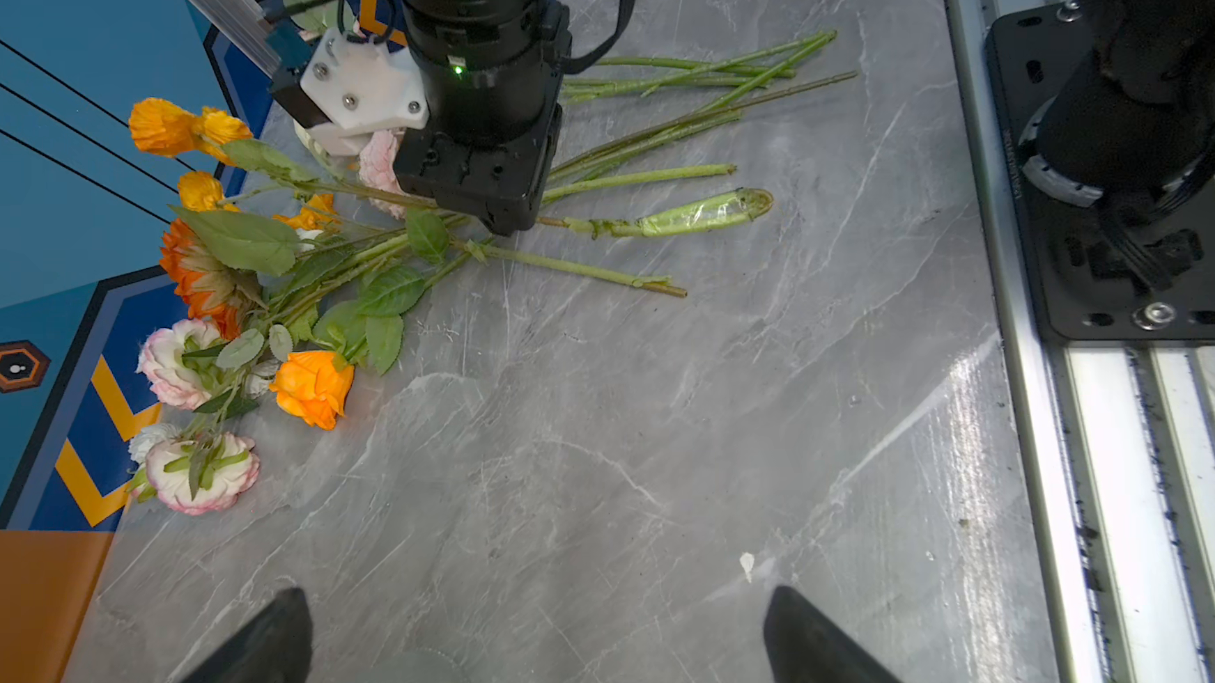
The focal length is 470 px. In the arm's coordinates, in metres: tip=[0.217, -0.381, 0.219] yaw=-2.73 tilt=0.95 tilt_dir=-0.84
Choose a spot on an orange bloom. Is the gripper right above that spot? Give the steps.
Orange bloom: pixel (312, 386)
Where the gripper would land: (677, 583)
Error right in the image ~ -0.264 m
Error up in the image ~ 0.135 m
Image right, in the arm's axes = (cos(yaw), sin(yaw)) = (cos(-2.73), sin(-2.73)) = (-0.916, -0.400)
Image up, in the arm's axes = (-sin(yaw), cos(yaw)) = (0.400, -0.916)
Move = error right * image right + error up * image up = -0.264 * (-0.916, -0.400) + 0.135 * (0.400, -0.916) = (0.296, -0.018) m
Target = tip + move = (0.217, -0.381) + (0.296, -0.018) = (0.513, -0.399) m
Distance to move = sqrt(0.296**2 + (-0.018)**2) = 0.297 m
Lined up (within 0.02 m)? 0.297 >= 0.02, so no
